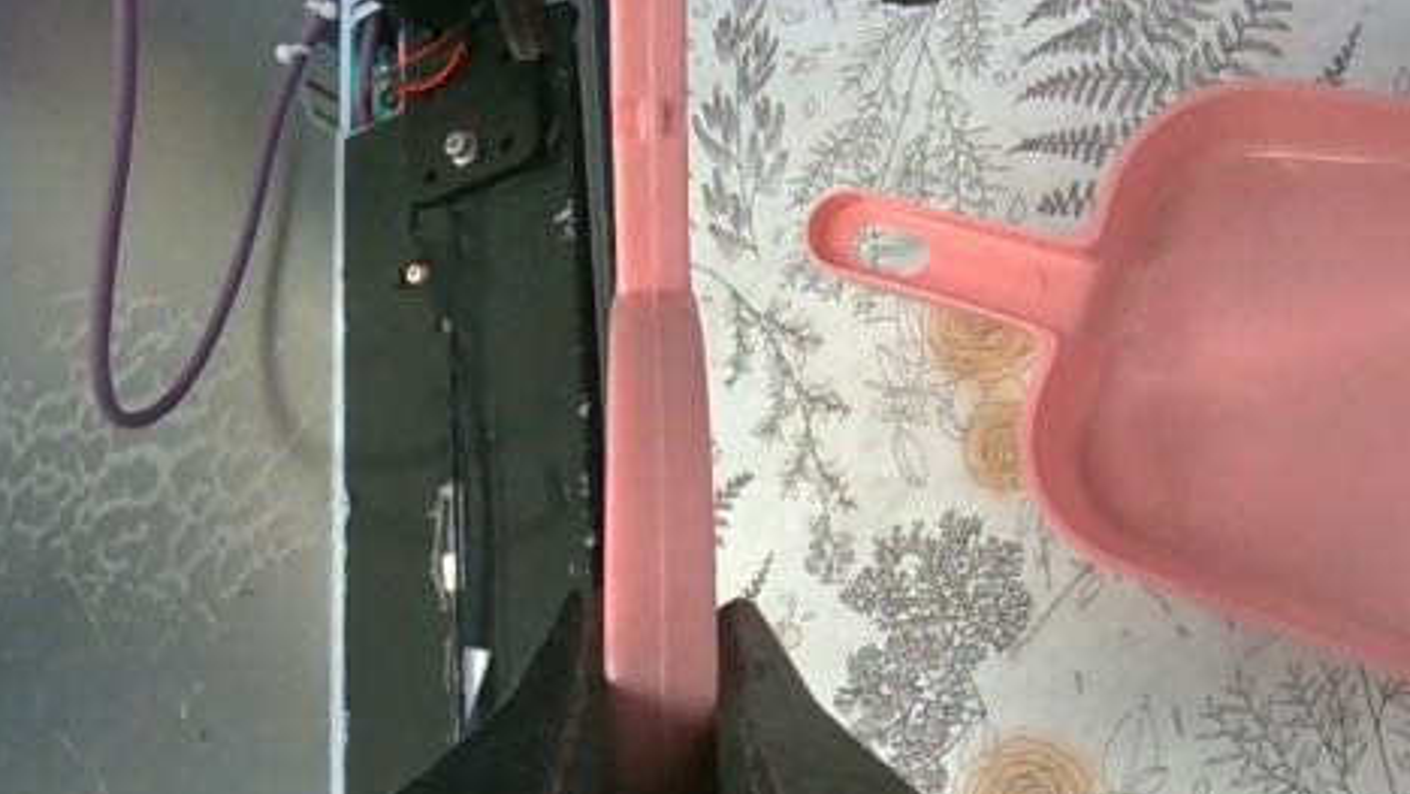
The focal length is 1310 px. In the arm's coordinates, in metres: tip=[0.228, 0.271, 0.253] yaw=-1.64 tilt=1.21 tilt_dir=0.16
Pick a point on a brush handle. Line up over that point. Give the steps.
Brush handle: at (653, 424)
Spot straight below the gripper: (1165, 741)
Error right in the picture ≈ 0.012 m (measured parallel to the ground, though from here the point appears left of the landing spot)
Error up in the picture ≈ 0.016 m
Picture right, in the arm's axes = (cos(yaw), sin(yaw)) = (cos(-1.64), sin(-1.64)) = (-0.069, -0.998)
Picture up, in the arm's axes = (-sin(yaw), cos(yaw)) = (0.998, -0.069)
Move = error right * picture right + error up * picture up = 0.012 * (-0.069, -0.998) + 0.016 * (0.998, -0.069) = (0.015, -0.013) m
Target = tip + move = (0.228, 0.271) + (0.015, -0.013) = (0.243, 0.258) m
Length of the move = sqrt(0.015^2 + (-0.013)^2) = 0.01985 m
Already lined up (within 0.02 m)? 0.01985 < 0.02, so yes
